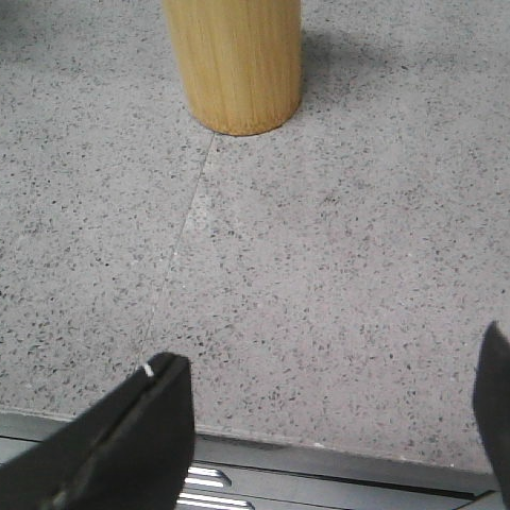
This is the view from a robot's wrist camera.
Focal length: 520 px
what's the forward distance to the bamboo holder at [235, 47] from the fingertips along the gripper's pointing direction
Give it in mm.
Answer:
212 mm.
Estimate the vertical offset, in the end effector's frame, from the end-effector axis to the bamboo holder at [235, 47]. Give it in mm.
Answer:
70 mm up.
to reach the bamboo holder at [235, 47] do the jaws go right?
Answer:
No.
